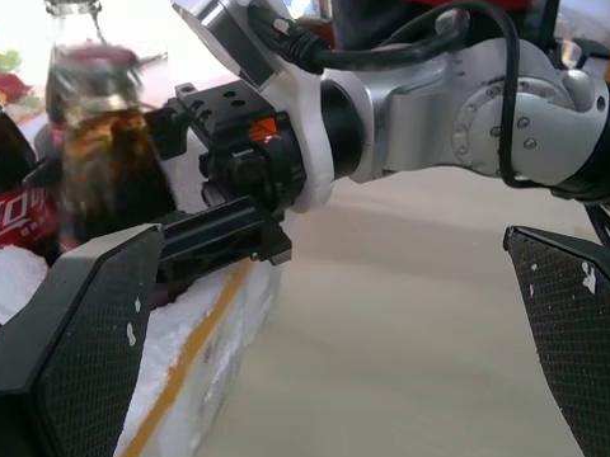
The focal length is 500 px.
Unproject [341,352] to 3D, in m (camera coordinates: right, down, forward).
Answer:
(0.022, 0.075, 0.308)

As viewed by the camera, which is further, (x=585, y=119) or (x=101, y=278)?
(x=585, y=119)

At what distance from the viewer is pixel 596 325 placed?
0.247 feet

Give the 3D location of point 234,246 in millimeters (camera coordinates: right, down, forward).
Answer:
(-26, 7, 183)

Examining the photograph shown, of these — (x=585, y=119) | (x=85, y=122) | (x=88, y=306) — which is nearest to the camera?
(x=88, y=306)

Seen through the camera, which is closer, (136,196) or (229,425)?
(136,196)

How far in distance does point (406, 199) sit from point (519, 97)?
9.51 inches

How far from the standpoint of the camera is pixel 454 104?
21.5cm

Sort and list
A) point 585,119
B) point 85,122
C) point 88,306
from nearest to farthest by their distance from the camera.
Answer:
point 88,306
point 85,122
point 585,119

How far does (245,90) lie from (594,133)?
0.517ft

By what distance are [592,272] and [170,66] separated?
64.6 cm

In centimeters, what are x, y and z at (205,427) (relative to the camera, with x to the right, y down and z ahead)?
(-4.8, 9.7, 24.6)

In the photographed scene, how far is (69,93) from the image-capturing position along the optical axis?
0.16 m

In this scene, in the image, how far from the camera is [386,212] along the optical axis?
1.412 ft

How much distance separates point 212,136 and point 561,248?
0.14 meters

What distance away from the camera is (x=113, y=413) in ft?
0.24

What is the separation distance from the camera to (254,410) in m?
0.27

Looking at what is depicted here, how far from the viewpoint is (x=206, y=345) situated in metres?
0.21

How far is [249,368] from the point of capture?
29.3cm

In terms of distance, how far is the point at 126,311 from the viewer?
0.264ft

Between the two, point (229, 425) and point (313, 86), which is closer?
point (313, 86)

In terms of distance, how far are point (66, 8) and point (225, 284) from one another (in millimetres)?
160
